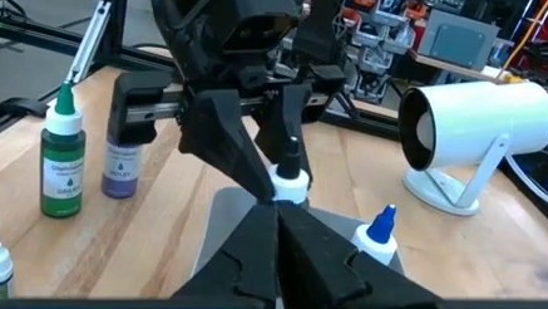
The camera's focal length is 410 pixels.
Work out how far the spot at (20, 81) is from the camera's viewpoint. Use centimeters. That's 243.8 cm.
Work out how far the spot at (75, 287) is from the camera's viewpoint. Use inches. 11.1 in or so.
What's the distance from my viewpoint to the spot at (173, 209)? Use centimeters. Depth: 39.3 cm.
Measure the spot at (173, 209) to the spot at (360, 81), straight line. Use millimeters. Straight line: 2172 mm.
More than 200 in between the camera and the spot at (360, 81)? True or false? False.
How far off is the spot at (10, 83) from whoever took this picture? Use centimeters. Roughly 238.5 cm from the viewpoint.
